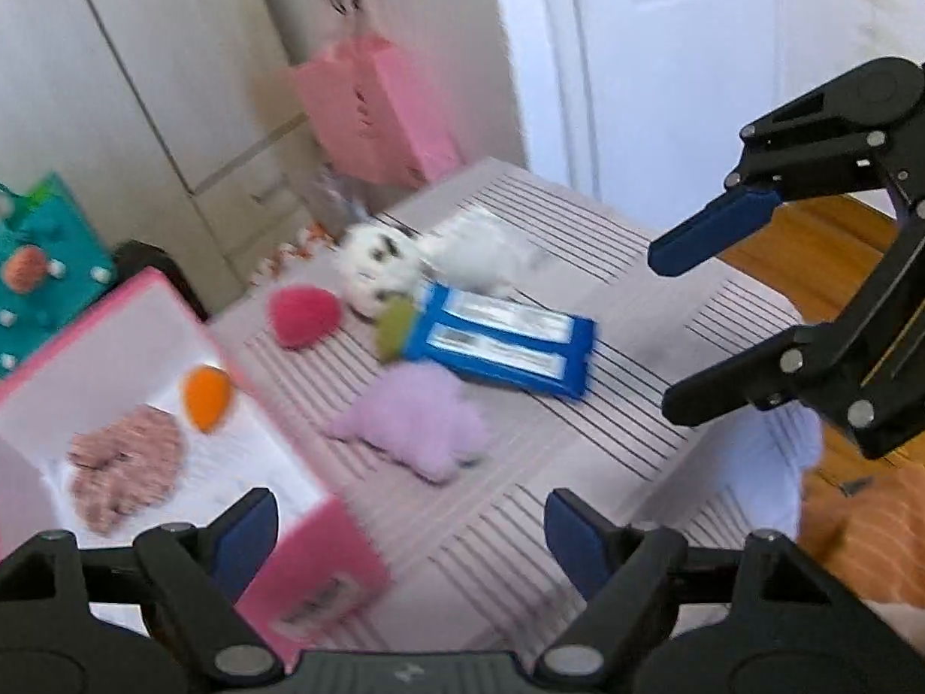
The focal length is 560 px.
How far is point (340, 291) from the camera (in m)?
0.514
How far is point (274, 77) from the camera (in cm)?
111.8
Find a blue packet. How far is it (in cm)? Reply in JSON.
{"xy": [502, 339], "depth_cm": 39.0}
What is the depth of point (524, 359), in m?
0.381
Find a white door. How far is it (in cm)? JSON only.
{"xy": [663, 37], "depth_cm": 80.9}
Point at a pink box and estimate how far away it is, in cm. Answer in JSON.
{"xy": [325, 565], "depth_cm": 26.0}
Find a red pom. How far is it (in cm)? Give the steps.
Location: (303, 314)
Edge pixels: (271, 327), (340, 301)
Apparent size = √((340 - 271)² + (327 - 301)²) = 74 px
True size ≈ 6.2 cm
Distance = focal length · true size / apparent size = 560 · 6.2 / 74 = 46.9 cm
